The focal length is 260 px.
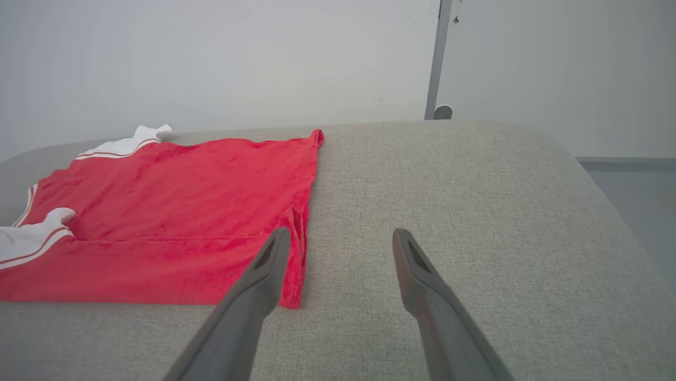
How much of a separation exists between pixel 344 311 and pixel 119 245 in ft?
0.809

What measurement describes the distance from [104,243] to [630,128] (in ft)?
3.550

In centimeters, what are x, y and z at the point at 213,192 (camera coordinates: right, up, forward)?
(-15.2, -0.4, 31.9)

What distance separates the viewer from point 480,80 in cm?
58.6

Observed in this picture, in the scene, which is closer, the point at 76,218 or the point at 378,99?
the point at 76,218

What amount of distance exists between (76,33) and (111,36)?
7.5cm

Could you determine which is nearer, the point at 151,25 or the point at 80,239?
the point at 80,239

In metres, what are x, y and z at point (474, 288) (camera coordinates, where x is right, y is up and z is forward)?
(0.115, -0.083, 0.219)

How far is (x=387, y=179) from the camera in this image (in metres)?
0.315

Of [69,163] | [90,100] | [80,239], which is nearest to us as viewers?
[80,239]

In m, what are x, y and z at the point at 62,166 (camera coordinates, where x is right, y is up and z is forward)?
(-0.491, 0.042, 0.445)

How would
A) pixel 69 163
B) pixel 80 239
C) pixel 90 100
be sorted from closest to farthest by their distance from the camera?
1. pixel 80 239
2. pixel 69 163
3. pixel 90 100

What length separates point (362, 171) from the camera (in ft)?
1.076

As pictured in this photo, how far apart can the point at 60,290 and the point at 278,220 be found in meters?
0.230

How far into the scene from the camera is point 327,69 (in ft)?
1.782

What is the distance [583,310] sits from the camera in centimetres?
20.1

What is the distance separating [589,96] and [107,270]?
93.2 centimetres

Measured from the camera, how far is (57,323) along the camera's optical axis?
0.232 metres

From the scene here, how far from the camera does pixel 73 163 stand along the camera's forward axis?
0.405 meters

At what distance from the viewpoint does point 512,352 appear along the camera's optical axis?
18.5 centimetres

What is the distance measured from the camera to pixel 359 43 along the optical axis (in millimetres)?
503

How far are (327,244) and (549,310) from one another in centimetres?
19.2
